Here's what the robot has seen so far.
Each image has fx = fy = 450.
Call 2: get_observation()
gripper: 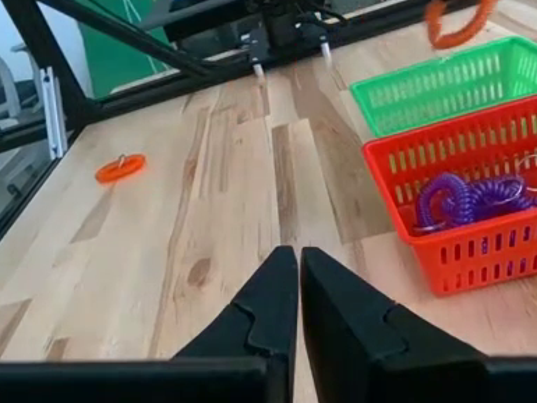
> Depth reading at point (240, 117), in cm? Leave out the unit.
58.6
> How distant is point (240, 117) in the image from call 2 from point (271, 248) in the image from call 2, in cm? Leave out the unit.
27.7
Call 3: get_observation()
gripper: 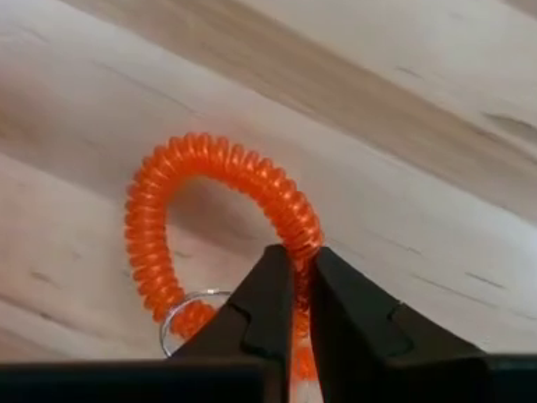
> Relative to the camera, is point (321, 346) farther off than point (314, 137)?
No
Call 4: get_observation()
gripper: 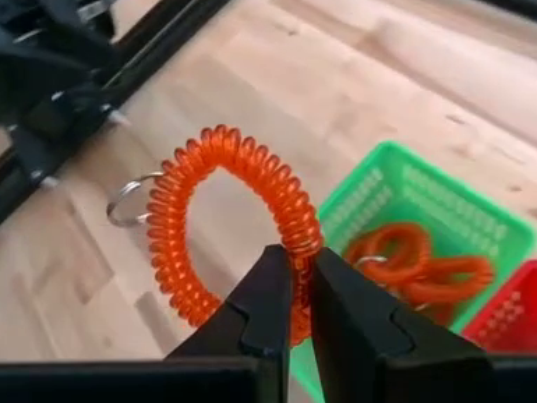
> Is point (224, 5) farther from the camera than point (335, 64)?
Yes
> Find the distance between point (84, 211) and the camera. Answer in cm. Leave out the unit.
47.7
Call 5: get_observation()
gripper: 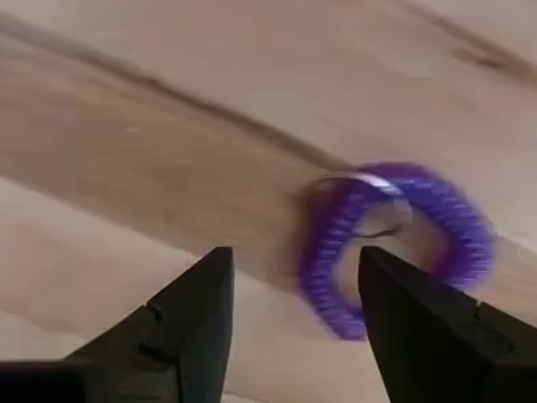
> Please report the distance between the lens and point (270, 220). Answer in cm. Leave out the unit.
12.0
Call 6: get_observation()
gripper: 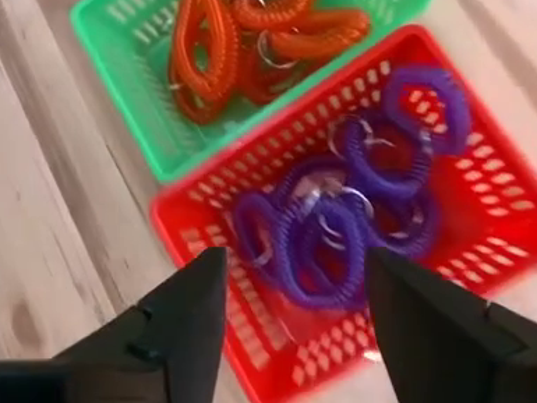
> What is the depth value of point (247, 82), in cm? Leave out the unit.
24.6
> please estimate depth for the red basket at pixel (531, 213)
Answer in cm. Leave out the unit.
18.9
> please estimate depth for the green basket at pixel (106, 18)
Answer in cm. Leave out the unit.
24.5
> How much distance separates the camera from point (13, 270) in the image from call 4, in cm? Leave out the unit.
48.1
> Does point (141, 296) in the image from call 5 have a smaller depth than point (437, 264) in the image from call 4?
Yes
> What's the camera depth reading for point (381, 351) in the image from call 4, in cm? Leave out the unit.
6.2
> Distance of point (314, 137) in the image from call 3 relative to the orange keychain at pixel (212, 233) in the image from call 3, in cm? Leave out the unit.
3.9
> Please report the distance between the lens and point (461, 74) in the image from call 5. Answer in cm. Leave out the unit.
9.9
